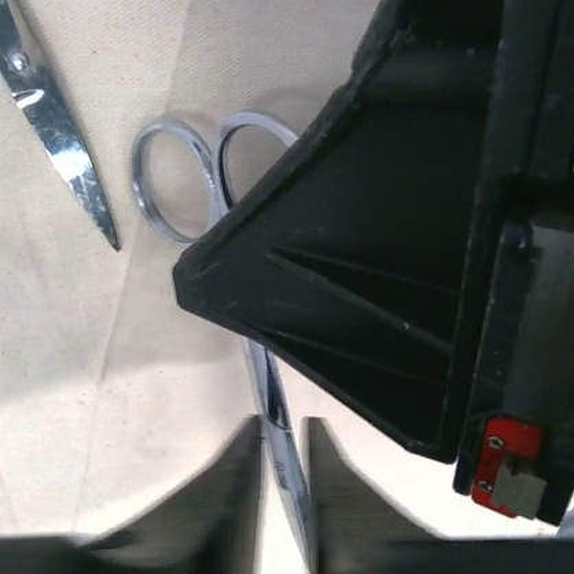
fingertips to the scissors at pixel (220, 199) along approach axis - 42 millimeters
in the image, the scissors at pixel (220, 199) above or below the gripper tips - above
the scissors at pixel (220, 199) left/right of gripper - left
